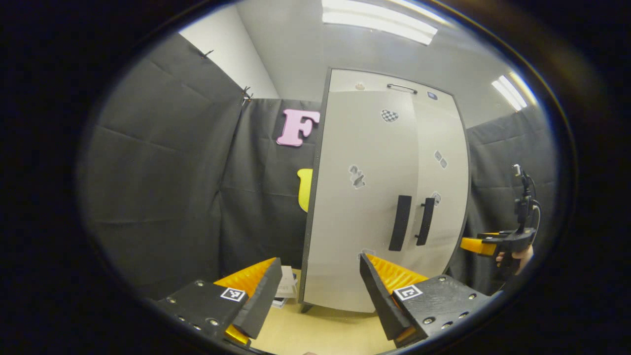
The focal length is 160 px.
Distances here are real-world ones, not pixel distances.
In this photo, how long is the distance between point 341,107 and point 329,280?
633 mm

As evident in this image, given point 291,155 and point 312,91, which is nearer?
point 291,155

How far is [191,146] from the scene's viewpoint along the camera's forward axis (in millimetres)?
706

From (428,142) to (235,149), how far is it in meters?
1.165

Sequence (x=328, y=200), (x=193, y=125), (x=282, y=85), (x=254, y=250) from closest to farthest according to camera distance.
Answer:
(x=328, y=200) → (x=193, y=125) → (x=254, y=250) → (x=282, y=85)

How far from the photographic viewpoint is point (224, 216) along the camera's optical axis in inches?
37.25

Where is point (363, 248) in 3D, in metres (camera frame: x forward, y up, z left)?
(0.401, -0.229, -0.138)

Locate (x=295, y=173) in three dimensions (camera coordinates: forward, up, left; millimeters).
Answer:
(1072, 42, 140)

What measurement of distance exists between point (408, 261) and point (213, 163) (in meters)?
1.216

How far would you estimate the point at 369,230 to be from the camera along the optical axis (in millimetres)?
402

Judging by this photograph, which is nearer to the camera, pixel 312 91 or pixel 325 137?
pixel 325 137

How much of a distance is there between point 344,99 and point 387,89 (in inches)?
8.55

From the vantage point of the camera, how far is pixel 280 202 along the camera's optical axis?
1.041m

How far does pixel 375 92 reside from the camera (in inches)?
16.87

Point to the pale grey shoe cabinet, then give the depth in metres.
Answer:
(384, 162), 0.408 metres

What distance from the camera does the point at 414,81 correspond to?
1.583 ft

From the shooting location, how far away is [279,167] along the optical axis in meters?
1.067

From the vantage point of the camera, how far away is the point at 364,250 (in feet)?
1.310
